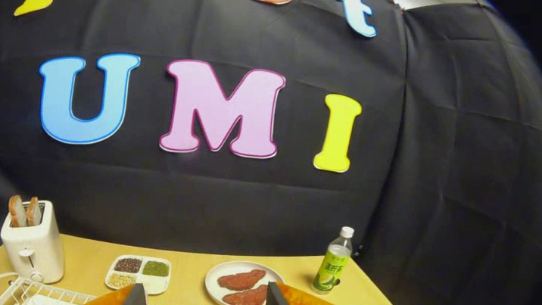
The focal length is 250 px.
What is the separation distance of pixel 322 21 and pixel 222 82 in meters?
0.47

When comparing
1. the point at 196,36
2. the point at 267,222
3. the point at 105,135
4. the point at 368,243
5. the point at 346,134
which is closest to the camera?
the point at 105,135

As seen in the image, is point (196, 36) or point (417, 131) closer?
point (196, 36)

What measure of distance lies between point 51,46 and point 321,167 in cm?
97.3

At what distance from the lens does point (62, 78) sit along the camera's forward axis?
482 millimetres

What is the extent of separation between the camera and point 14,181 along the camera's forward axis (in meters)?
0.45

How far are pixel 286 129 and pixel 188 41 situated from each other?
410mm

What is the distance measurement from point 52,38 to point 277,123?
765 millimetres

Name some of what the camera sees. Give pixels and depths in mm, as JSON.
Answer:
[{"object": "white toaster", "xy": [32, 248], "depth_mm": 280}, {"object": "green bottle", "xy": [333, 264], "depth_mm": 527}, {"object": "white plate", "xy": [270, 275], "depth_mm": 573}]

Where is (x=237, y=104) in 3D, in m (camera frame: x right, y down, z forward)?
(-0.089, -0.155, 0.682)

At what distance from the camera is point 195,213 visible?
0.68 metres

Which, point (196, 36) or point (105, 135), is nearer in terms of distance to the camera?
point (105, 135)

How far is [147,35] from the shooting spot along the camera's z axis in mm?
560

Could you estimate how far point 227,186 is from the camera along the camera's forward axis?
710mm

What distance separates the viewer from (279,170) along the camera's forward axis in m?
0.77

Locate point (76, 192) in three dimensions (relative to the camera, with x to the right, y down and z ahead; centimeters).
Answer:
(-55.1, 11.6, 54.1)

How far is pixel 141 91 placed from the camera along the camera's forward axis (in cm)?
57.8

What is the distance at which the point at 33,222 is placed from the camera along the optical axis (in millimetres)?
328
